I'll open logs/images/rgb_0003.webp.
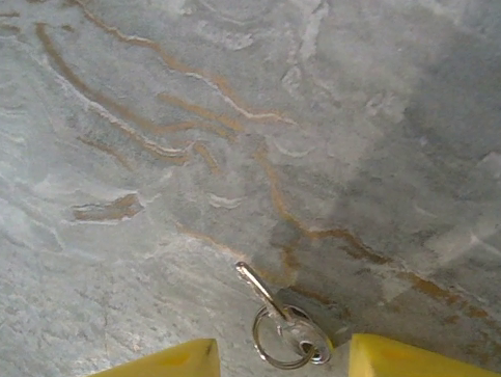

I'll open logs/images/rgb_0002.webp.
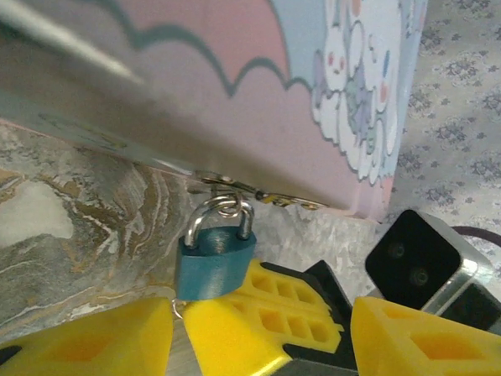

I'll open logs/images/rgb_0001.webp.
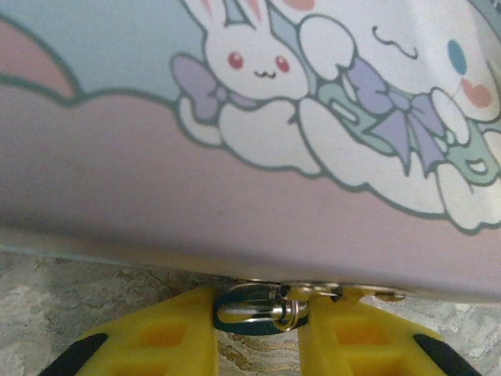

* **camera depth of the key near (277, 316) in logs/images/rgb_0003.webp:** 3.8 inches
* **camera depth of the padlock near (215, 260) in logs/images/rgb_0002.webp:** 4.2 inches
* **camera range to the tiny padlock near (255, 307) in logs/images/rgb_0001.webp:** 2.9 inches
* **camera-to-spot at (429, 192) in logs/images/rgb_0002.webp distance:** 24.1 inches
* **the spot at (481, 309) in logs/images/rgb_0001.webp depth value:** 6.1 inches
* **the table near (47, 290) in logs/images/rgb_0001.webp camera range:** 3.2 inches
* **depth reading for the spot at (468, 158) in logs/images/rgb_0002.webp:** 22.9 inches
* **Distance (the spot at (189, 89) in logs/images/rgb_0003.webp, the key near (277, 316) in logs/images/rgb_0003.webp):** 2.3 inches
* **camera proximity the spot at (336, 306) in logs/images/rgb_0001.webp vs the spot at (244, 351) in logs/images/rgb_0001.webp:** the spot at (336, 306) in logs/images/rgb_0001.webp
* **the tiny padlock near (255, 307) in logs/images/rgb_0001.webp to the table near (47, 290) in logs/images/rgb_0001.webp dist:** 2.2 inches
